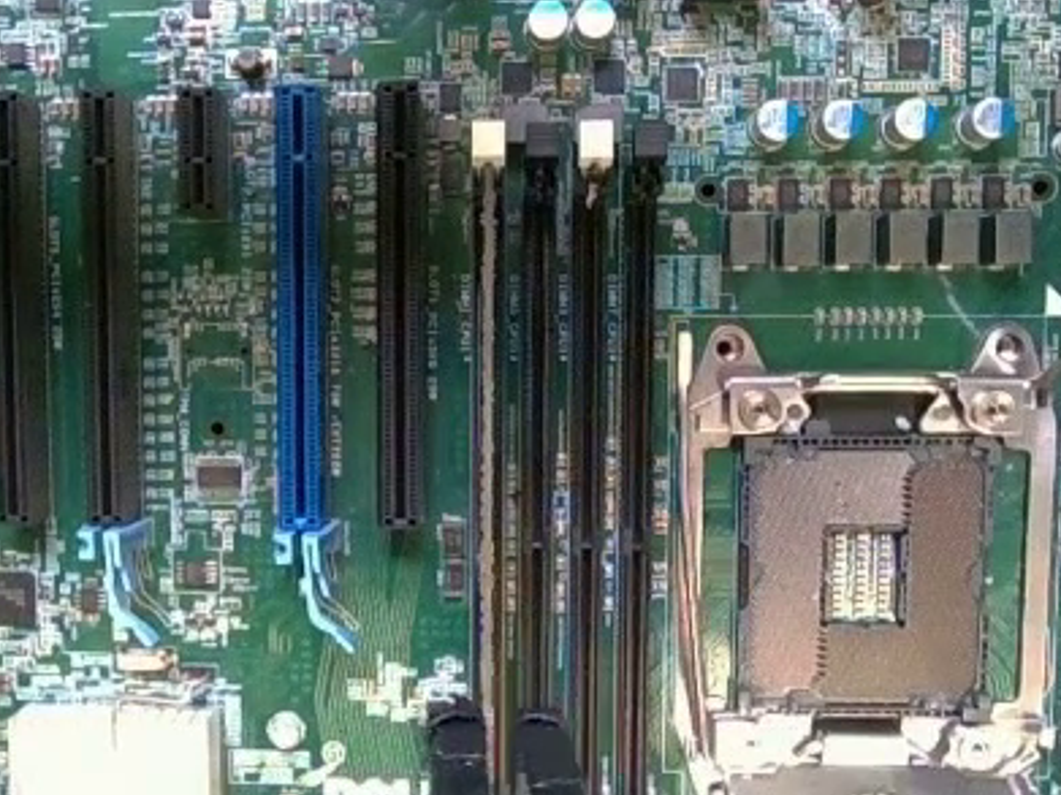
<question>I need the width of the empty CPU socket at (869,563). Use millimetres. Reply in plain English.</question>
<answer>Width-wise, the empty CPU socket at (869,563) comes in at 49 millimetres.</answer>
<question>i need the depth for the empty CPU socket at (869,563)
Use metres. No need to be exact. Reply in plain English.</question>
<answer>In camera coordinates, the empty CPU socket at (869,563) has a depth of 0.22 metres.</answer>
